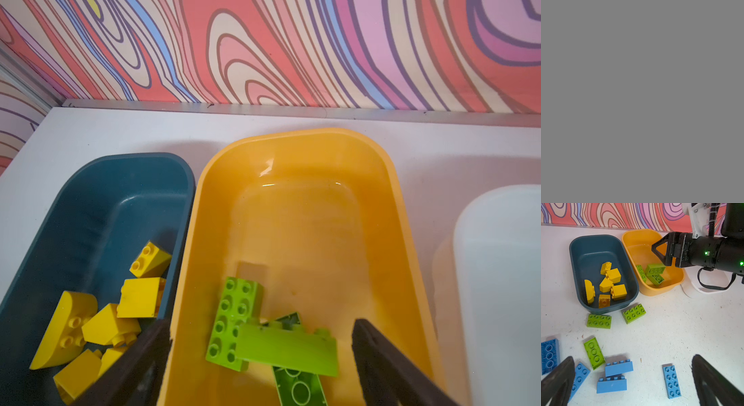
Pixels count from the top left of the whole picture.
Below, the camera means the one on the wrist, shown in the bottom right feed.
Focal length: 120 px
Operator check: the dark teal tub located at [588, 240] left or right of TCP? Left!
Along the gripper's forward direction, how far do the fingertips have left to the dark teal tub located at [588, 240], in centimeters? That'd be 37.8 cm.
